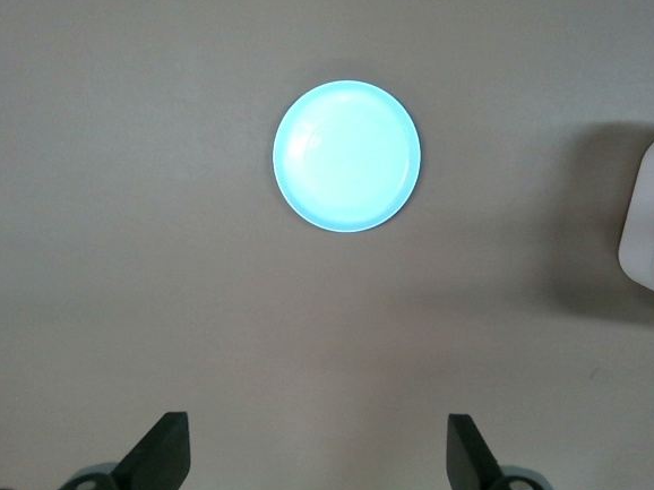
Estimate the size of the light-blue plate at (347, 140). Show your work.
Actual size ~ 18.5 cm
Opposite edges: (346, 80), (346, 231)
Size in pixels = 231 - 80 = 151 px
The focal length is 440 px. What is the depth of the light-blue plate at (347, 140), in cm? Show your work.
Depth = focal length * actual size / size in pixels = 440 * 18.5 / 151 = 53.9 cm
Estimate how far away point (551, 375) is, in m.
0.621
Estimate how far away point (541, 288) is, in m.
0.593
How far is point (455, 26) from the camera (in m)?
0.527
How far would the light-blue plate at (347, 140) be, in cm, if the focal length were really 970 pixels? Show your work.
Depth = focal length * actual size / size in pixels = 970 * 18.5 / 151 = 118.8 cm
